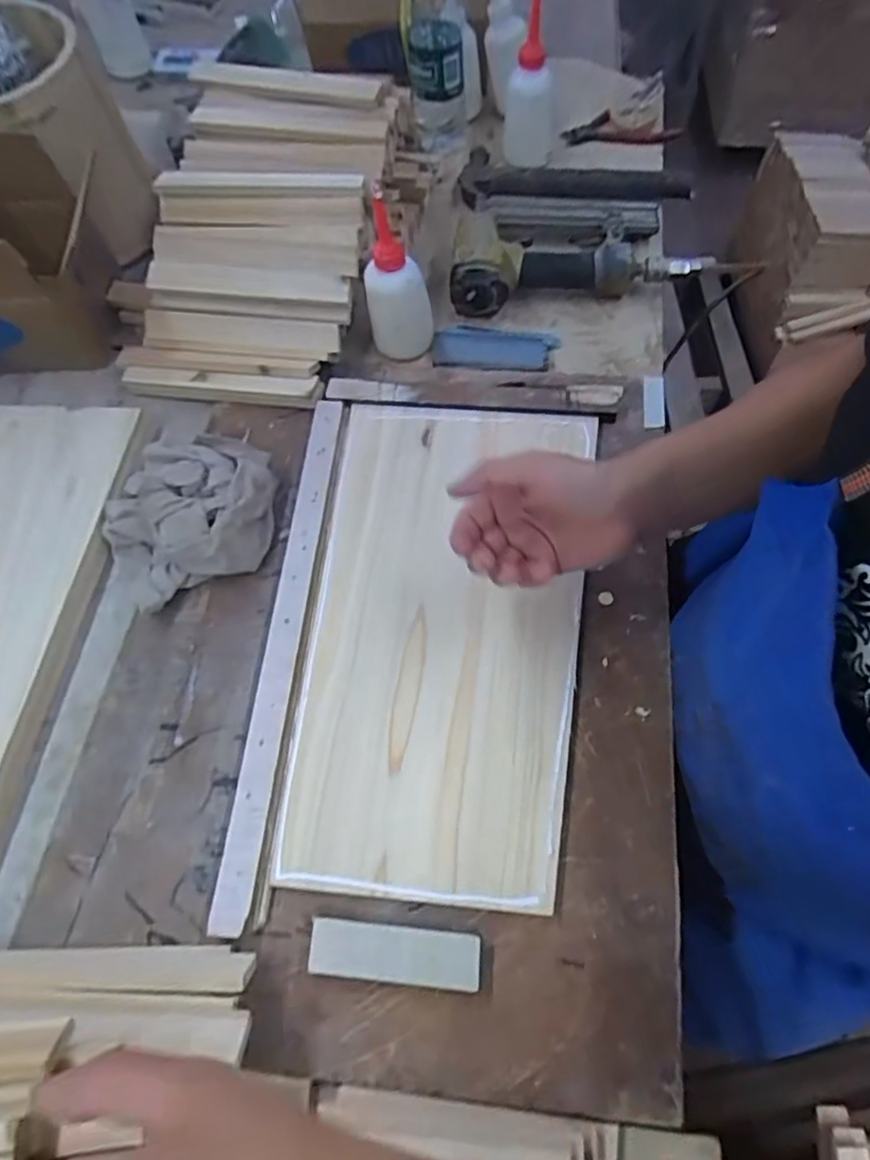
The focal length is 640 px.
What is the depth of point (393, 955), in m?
0.41
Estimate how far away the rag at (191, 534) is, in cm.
55.6
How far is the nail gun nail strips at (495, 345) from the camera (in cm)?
67.5
